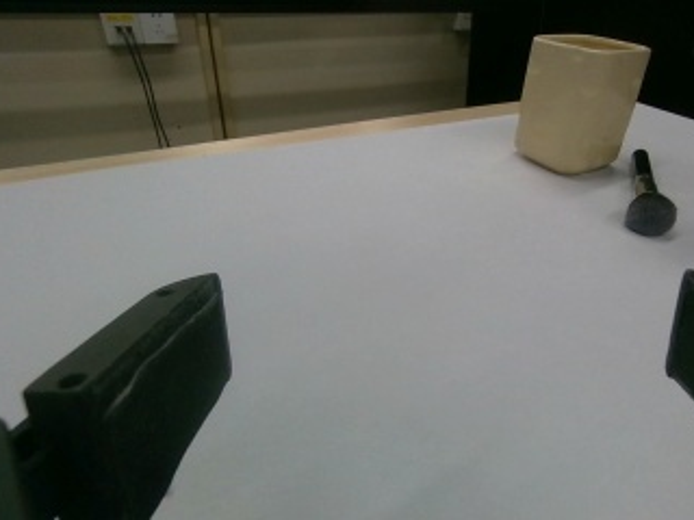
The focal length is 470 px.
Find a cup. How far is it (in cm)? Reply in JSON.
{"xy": [584, 72], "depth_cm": 37.6}
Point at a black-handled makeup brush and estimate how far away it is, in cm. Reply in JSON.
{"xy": [649, 217], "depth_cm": 33.6}
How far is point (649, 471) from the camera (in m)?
0.184
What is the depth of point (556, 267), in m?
0.302
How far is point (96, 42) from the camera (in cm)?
118.3
